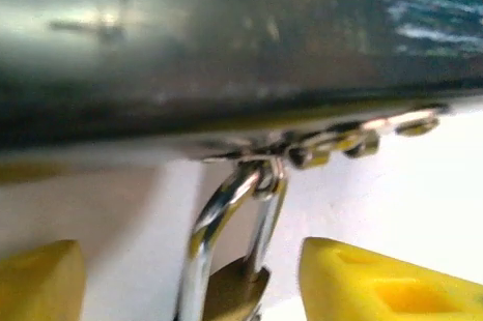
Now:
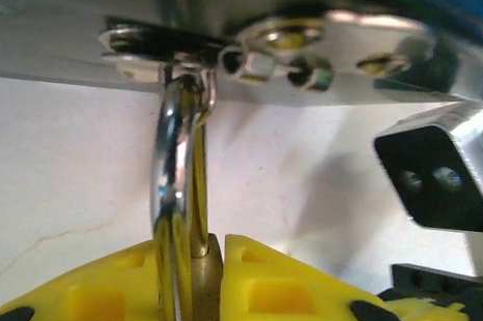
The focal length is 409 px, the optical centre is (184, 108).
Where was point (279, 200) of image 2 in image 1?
hidden
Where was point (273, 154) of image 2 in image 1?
[334, 223]
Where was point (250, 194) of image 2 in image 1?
hidden
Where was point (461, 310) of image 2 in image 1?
out of view
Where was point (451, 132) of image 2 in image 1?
out of view
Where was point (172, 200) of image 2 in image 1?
moved
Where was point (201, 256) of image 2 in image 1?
moved
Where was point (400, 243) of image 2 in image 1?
out of view
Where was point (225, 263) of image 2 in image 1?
on the gripper
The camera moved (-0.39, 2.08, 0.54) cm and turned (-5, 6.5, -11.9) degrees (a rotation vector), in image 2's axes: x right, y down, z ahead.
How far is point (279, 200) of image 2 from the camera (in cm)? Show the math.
In image 1: hidden, so can't triangulate
Estimated depth ≈ 15.8 cm
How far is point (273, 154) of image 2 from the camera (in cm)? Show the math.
In image 1: (334, 223)
Lens distortion: small
Without the rotation = (334, 223) rotated by (5, -6.5, 11.9) degrees = (259, 205)
Shift in y = 205 - 154 = 51 px
Pixels from centre = 205 - 108 = 97 px
Depth = (focal length · move down - pixels from centre · move ahead) / shift = (409 · 2.08 - 97 · 0.54) / 51 = (850.72 - 52.38) / 51 = 798.34 / 51 = 15.7 cm
